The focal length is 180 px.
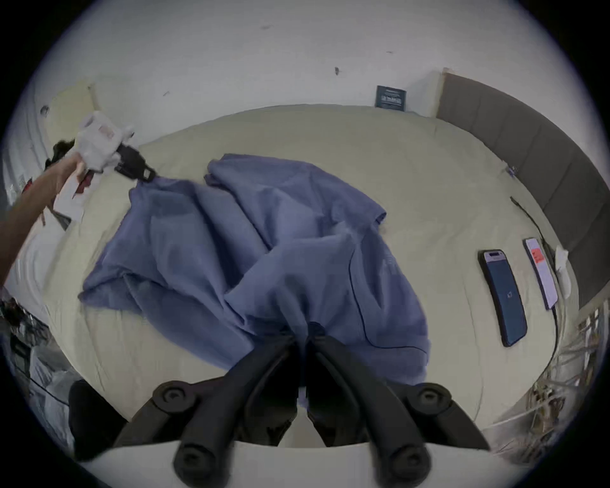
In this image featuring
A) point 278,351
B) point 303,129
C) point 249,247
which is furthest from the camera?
point 303,129

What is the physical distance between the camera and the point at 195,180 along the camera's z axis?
0.311 meters

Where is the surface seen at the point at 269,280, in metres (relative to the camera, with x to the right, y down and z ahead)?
(-0.031, 0.031, 0.152)

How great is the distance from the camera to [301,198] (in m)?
0.222

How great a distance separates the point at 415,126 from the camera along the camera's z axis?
0.471 metres

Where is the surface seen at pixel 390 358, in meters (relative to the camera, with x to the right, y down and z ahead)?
(0.073, 0.098, 0.124)

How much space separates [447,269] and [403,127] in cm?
52.4

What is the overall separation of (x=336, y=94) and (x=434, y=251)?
0.953 m

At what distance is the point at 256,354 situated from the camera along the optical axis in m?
0.072

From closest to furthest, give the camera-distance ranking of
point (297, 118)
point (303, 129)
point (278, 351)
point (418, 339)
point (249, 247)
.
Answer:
point (278, 351), point (418, 339), point (249, 247), point (303, 129), point (297, 118)

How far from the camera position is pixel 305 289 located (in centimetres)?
15.1

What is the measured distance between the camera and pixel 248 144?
391 millimetres

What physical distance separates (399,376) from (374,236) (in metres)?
0.141

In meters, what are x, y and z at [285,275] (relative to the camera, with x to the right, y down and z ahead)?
(-0.017, 0.027, 0.154)

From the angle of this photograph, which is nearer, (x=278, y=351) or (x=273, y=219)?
(x=278, y=351)

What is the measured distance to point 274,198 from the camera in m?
0.215

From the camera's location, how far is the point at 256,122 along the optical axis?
524mm

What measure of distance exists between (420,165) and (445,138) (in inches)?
12.65

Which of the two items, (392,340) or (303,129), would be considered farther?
(303,129)

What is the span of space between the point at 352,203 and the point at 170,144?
0.806 m

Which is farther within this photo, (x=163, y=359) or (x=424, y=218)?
(x=424, y=218)

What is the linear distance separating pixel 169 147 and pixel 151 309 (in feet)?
2.278

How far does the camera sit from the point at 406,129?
0.444m
